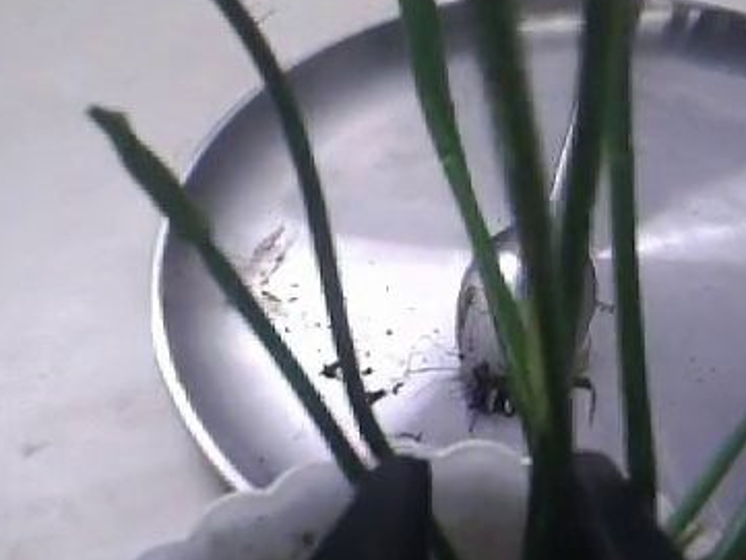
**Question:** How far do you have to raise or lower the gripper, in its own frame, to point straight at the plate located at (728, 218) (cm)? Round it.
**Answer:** 3 centimeters down

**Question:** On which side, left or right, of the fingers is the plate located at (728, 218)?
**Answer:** right

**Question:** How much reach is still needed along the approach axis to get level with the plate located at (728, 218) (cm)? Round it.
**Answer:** 20 centimeters

